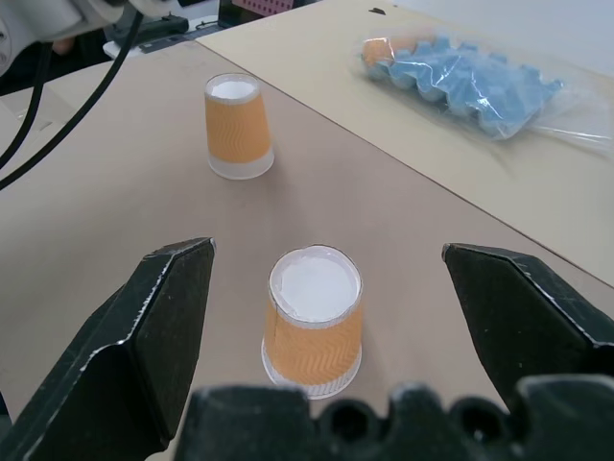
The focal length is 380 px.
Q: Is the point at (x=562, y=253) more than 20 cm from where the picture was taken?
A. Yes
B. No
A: A
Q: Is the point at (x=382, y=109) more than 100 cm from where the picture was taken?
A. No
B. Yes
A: A
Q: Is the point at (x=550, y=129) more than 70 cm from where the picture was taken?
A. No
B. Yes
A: A
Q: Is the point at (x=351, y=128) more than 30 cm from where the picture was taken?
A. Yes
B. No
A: A
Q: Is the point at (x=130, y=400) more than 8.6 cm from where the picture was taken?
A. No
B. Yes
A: A
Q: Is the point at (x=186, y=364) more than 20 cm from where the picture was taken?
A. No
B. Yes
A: A
